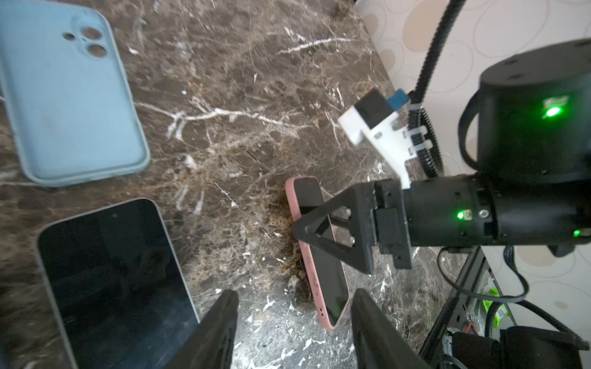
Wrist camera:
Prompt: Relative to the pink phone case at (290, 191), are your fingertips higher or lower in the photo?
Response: lower

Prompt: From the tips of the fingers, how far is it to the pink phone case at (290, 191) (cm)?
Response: 13.0

